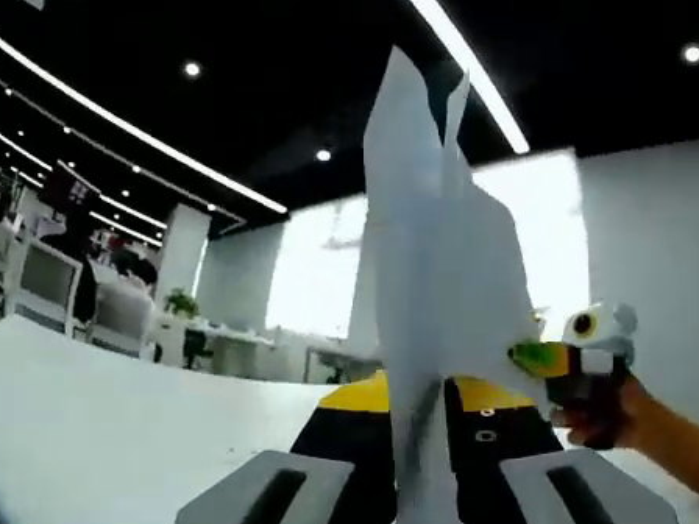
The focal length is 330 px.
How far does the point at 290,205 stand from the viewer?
518.3cm

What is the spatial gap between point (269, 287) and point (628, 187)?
4.662 meters

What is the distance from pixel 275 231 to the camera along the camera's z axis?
527.3 centimetres

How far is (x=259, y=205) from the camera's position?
17.842 feet

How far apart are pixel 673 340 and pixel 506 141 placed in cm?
243.7

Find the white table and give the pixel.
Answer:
(77, 426)

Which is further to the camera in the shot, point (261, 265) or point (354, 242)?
point (261, 265)

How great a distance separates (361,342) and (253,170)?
9.557ft

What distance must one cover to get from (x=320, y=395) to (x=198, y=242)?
530.9cm

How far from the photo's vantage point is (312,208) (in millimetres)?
4763

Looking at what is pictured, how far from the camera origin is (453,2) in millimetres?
1630

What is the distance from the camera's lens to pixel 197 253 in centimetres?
553.7

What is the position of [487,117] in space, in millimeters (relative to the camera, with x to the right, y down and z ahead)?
(1267, -1357, 2680)

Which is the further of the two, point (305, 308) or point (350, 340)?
point (305, 308)

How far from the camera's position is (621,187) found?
6.288 feet

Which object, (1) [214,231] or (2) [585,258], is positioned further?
(1) [214,231]

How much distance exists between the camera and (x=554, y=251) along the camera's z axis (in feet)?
7.406

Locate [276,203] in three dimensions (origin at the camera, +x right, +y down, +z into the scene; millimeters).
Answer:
(-1039, -793, 4518)
